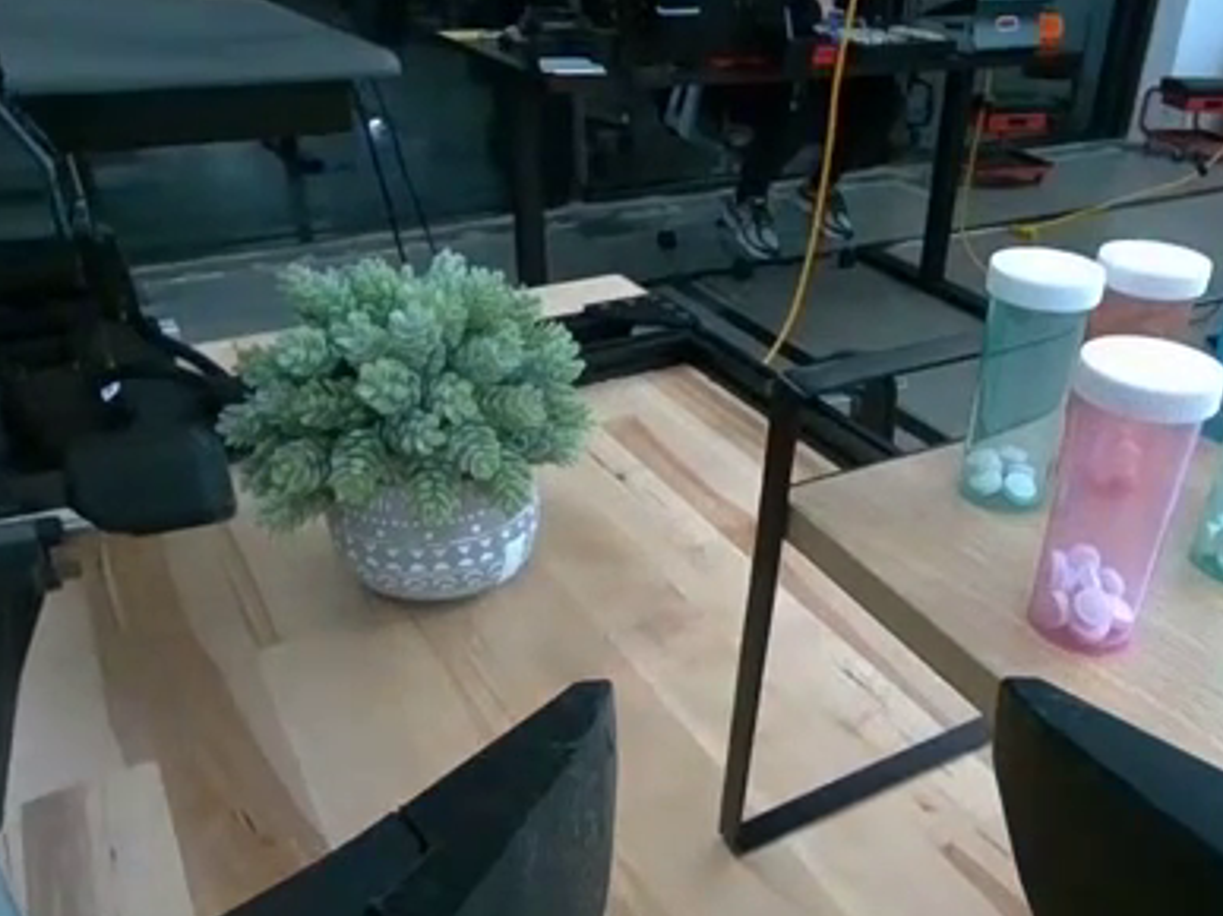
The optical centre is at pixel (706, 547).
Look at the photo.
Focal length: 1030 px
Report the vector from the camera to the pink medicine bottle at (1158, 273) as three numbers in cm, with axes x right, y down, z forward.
(10.3, -6.5, 24.4)
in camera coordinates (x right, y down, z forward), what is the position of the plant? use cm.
(-11.9, -5.5, 38.9)
